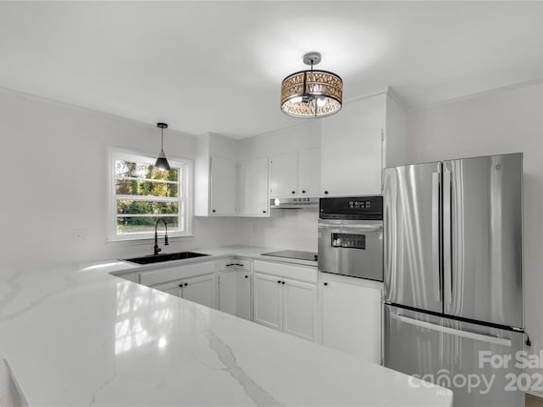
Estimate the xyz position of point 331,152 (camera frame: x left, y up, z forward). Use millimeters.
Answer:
(-554, 466, 2655)

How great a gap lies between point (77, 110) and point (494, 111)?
3.63 meters

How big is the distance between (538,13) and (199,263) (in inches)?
121

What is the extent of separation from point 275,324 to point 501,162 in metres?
2.41

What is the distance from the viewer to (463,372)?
72.2 inches

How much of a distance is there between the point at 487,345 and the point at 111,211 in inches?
129

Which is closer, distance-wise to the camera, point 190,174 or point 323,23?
point 323,23

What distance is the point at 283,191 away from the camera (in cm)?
339

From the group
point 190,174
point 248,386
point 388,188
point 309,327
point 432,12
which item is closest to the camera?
point 248,386

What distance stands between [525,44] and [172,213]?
3463 mm

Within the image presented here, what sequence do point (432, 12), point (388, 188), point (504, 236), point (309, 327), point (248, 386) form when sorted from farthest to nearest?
1. point (309, 327)
2. point (388, 188)
3. point (504, 236)
4. point (432, 12)
5. point (248, 386)

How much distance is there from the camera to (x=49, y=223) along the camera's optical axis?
2515 millimetres

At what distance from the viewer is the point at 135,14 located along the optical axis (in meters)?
1.45

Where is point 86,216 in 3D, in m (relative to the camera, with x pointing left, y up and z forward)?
(1.77, -0.13, 2.75)

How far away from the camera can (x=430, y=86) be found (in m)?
2.24

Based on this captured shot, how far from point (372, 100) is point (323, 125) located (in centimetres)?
49

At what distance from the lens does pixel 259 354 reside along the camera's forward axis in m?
0.92

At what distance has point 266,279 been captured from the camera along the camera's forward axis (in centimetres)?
311

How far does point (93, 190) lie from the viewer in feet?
9.22

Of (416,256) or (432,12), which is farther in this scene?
(416,256)

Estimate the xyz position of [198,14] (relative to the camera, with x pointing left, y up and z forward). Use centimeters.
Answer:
(37, 95, 145)

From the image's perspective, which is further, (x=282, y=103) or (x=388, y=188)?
(x=388, y=188)

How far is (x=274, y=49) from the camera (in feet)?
5.66
